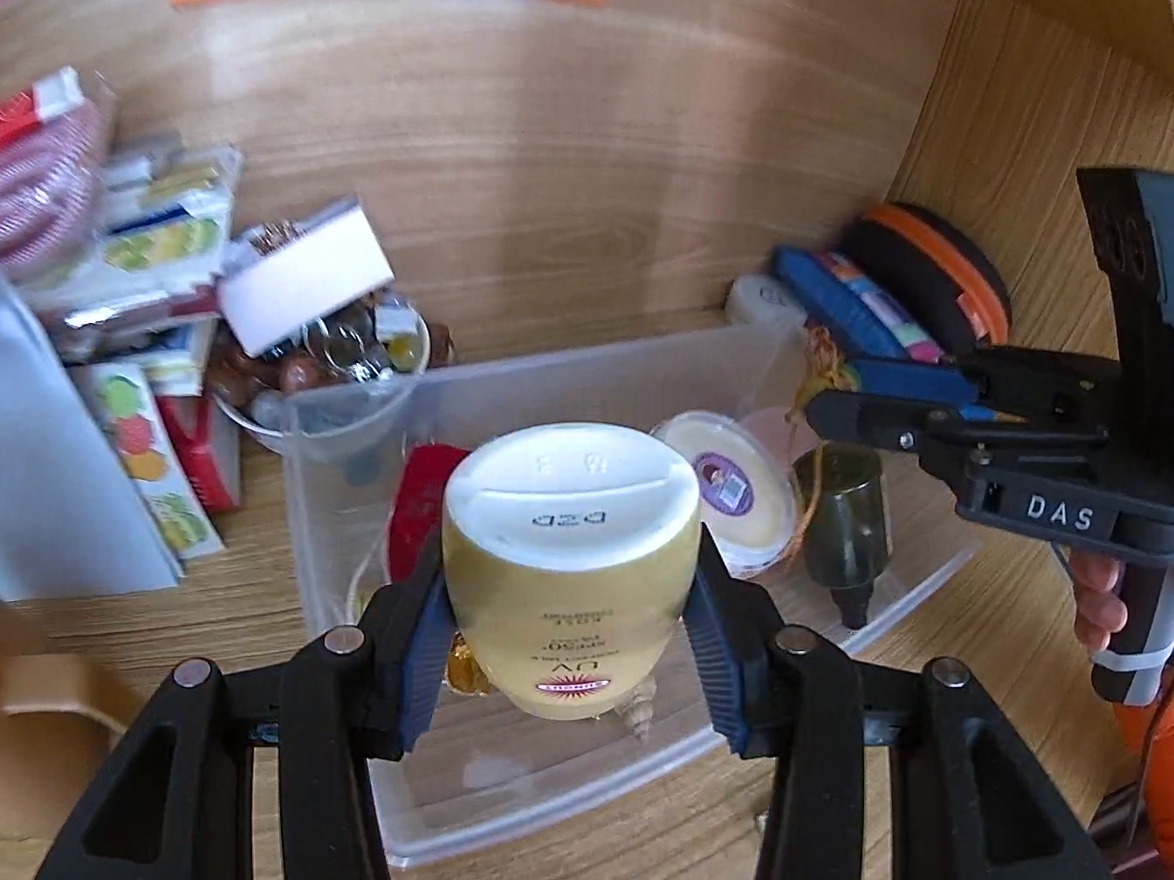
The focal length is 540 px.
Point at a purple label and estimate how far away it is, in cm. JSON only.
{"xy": [726, 489], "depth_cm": 19.2}
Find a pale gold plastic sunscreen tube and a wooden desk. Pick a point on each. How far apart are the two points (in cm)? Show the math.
Pale gold plastic sunscreen tube: at (571, 563), depth ≈ 8.6 cm
Wooden desk: at (163, 624), depth ≈ 16.8 cm
Gap across the image ≈ 19.1 cm
Depth gap = 16.8 − 8.6 = 8.2 cm
Distance = √(gap across the image² + depth gap²) = √(19.1² + 8.2²) = 20.8 cm
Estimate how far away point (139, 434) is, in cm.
14.6
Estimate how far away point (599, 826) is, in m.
0.153
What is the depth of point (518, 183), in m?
0.279
